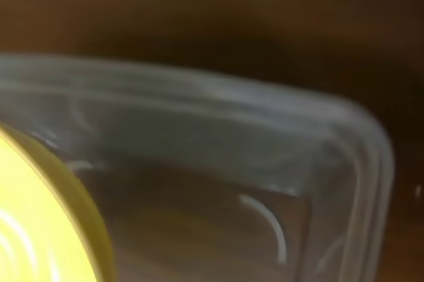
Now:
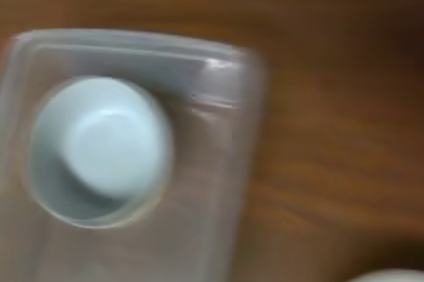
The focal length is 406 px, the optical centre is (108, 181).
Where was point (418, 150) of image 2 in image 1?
out of view
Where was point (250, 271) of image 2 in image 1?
out of view
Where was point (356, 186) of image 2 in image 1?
out of view
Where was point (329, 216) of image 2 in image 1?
out of view
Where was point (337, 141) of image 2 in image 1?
out of view
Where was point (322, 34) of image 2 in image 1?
out of view
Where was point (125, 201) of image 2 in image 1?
out of view
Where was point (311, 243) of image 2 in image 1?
out of view
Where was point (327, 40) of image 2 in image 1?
out of view
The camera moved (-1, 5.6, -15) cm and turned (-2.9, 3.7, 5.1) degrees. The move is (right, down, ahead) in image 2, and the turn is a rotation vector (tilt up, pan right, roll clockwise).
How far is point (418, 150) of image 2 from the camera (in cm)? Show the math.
Same point in image 1: out of view, so can't triangulate
Depth: about 30.1 cm
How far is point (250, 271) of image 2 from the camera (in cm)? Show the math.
Same point in image 1: out of view, so can't triangulate
Depth: about 33.2 cm
